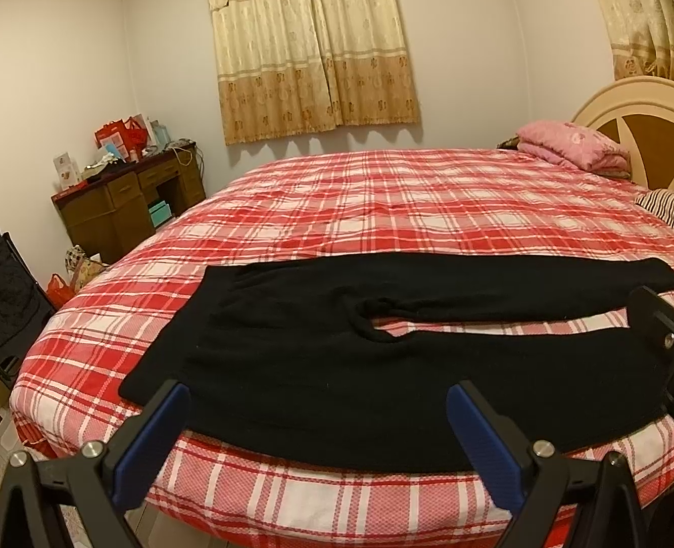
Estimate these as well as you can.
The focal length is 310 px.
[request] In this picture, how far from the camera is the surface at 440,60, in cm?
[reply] About 191.0 cm from the camera.
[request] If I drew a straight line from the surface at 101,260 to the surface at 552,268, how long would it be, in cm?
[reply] Around 229.0 cm, point to point.
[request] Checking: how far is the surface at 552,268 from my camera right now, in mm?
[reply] 384 mm from the camera.
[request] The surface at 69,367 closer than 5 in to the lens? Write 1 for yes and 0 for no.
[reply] 0
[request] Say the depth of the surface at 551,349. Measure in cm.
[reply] Estimated at 26.3 cm.
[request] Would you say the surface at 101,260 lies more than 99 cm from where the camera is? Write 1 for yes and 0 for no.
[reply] 1
